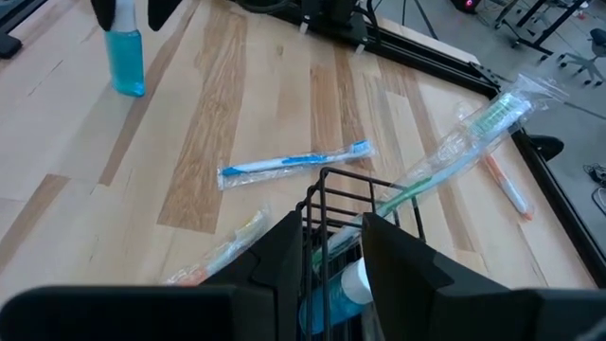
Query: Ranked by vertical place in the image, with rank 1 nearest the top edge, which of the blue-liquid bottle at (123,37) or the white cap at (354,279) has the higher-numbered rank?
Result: The white cap.
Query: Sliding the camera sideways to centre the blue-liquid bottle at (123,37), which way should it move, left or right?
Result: Left.
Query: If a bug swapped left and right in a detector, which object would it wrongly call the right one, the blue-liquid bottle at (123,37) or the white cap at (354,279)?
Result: The blue-liquid bottle.
